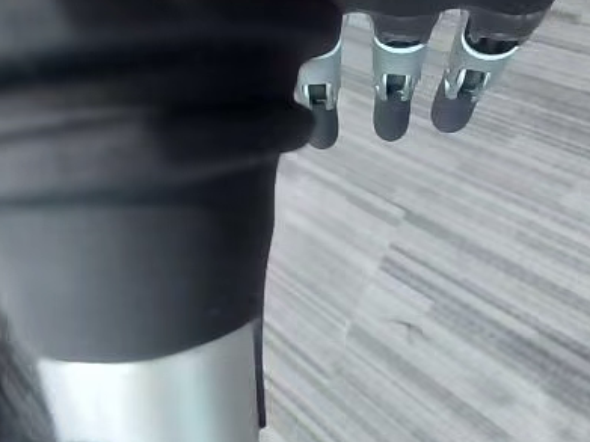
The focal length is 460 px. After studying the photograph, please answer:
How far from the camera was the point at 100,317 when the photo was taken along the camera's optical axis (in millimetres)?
54

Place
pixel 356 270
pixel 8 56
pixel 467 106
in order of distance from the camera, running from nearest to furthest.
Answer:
pixel 8 56, pixel 467 106, pixel 356 270

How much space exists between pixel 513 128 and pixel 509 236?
0.155 meters

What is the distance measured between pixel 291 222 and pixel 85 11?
81.7 centimetres

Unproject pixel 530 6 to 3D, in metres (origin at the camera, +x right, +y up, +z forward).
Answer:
(0.050, 0.045, 0.094)

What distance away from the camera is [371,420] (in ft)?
2.302

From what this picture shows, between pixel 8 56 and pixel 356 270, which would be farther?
pixel 356 270

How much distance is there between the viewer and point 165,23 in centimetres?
4.9

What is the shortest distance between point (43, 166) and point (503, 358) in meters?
0.661

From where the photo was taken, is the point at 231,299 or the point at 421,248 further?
the point at 421,248

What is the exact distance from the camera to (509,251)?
61.5 cm

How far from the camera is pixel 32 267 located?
0.172 feet

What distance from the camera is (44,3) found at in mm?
46

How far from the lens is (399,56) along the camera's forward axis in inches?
5.31

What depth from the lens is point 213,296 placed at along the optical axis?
0.192ft

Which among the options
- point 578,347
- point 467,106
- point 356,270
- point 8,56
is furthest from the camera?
point 356,270

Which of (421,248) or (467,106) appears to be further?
(421,248)

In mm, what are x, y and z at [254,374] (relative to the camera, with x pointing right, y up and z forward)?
(-6, -23, 68)

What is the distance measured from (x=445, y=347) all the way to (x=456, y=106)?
565mm

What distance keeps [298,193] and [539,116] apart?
425mm

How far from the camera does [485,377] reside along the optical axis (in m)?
0.609

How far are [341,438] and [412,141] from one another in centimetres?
49.9

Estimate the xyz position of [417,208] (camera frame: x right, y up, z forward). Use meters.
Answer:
(0.194, 0.018, 0.710)
